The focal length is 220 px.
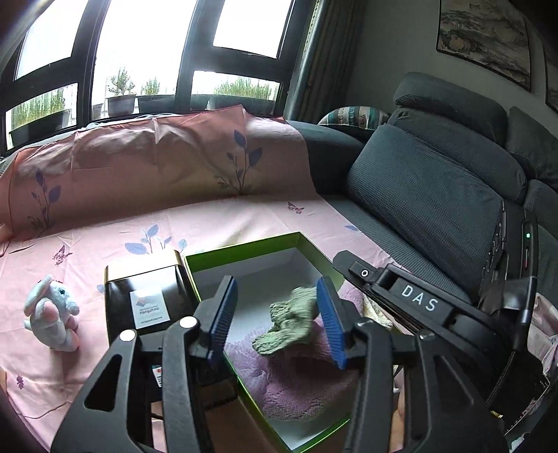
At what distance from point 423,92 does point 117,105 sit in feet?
5.016

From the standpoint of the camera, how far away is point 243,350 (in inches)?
8.25

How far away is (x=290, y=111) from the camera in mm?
1120

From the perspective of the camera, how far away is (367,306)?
8.86 inches

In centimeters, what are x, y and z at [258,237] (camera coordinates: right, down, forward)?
(-4.4, 1.9, 44.1)

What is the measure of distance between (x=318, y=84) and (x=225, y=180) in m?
0.915

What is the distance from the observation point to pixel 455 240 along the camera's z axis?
481 millimetres

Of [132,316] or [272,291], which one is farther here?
[272,291]

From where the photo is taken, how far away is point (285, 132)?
64.2 cm

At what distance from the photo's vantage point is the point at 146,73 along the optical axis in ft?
2.501

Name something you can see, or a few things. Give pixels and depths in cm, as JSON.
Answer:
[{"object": "grey sofa", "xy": [436, 195], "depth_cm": 54.8}]

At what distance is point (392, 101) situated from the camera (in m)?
0.907

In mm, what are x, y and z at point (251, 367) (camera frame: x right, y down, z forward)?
(-30, 151, 194)

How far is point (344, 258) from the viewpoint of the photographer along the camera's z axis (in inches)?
6.54

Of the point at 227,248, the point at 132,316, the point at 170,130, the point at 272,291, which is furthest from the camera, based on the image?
the point at 170,130

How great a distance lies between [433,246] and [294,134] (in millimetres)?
572

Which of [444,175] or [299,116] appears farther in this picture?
[299,116]

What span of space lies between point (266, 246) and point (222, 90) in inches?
46.45
